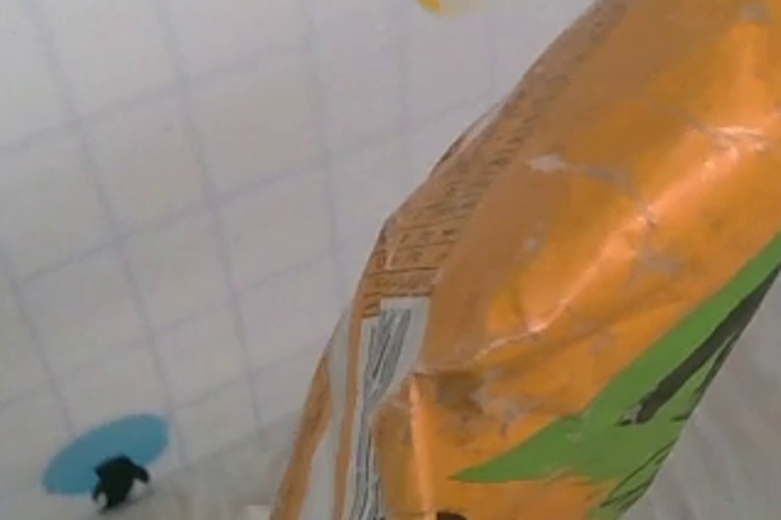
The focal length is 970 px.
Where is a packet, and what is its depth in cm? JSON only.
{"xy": [543, 317], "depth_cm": 8.5}
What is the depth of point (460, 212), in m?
0.105
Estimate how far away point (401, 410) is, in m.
0.088
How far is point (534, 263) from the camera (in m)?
0.086
